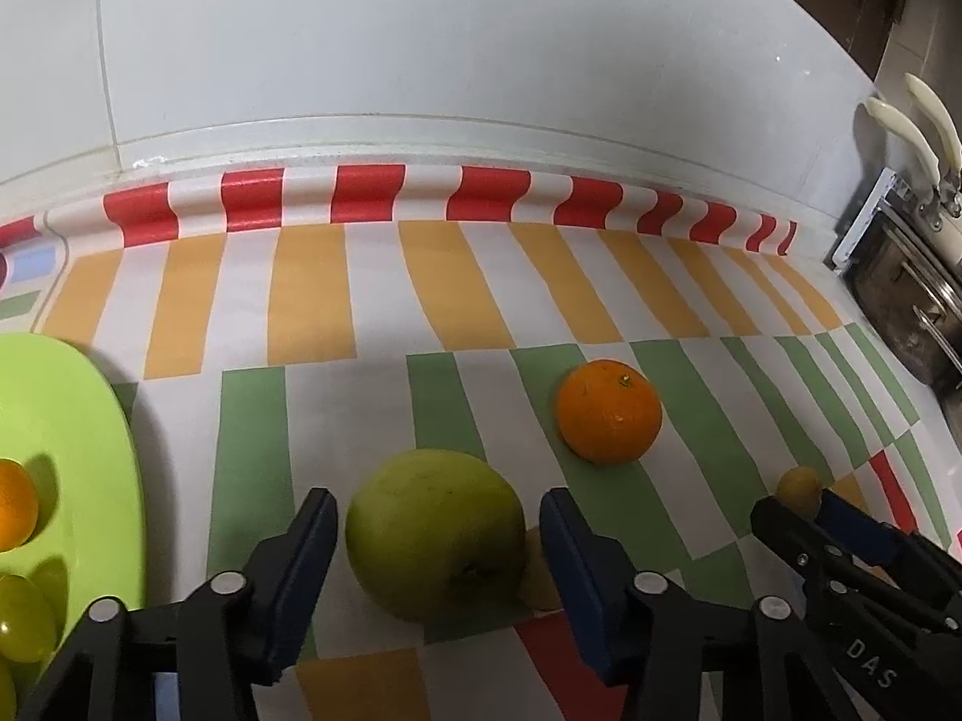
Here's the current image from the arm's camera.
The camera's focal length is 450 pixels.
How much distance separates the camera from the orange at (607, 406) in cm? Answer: roughly 15.2 centimeters
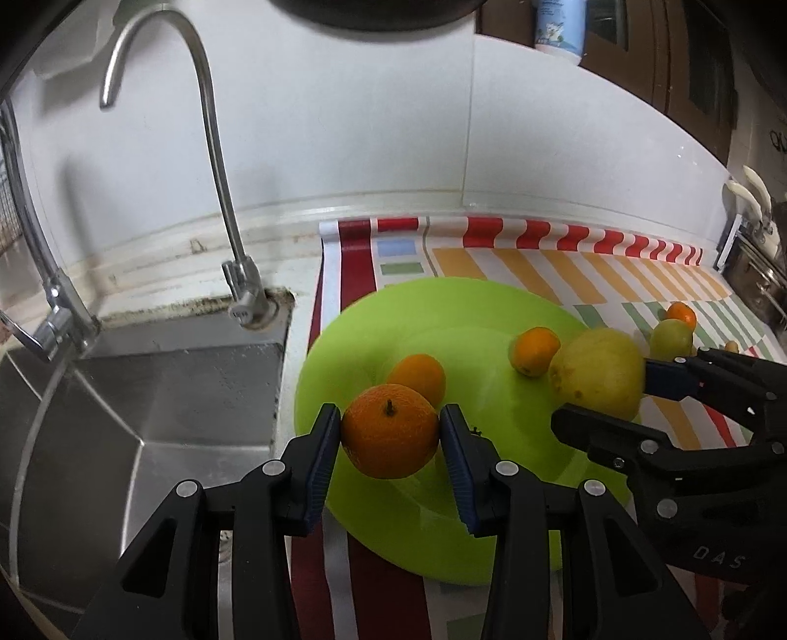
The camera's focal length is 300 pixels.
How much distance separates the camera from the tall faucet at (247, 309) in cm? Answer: roughly 22.2 centimeters
